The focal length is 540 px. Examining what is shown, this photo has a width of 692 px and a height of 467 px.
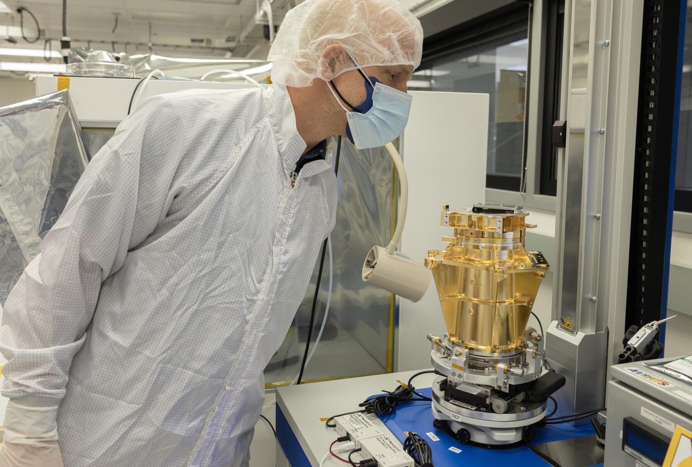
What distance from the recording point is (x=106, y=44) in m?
7.36

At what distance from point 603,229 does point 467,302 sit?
306mm

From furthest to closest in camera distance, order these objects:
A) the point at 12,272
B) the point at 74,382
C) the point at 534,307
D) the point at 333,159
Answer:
the point at 534,307 > the point at 333,159 > the point at 12,272 > the point at 74,382

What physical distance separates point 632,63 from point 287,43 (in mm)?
647

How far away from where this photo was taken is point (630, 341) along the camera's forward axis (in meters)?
0.92

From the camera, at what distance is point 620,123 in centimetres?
101

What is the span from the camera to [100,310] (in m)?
0.94

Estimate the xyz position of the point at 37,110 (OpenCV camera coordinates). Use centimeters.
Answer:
(-64, -26, 113)

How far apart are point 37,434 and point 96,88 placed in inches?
33.9

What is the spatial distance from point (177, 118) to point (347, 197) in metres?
0.74

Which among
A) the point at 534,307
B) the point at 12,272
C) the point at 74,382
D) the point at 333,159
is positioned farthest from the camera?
the point at 534,307

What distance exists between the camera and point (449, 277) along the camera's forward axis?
3.45 ft

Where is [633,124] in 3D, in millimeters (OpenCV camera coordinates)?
(532, -202, 997)

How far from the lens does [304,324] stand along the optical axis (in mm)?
1628

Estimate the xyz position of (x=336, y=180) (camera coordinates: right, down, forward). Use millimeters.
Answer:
(-22, -130, 1322)

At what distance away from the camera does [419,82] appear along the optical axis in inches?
151

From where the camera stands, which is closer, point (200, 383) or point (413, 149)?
point (200, 383)

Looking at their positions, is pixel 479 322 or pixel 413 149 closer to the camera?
pixel 479 322

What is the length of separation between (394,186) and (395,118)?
543 mm

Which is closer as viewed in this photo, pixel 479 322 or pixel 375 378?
pixel 479 322

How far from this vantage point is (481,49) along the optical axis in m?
2.96

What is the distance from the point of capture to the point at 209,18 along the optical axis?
5903 millimetres

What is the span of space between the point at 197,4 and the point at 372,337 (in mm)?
4687
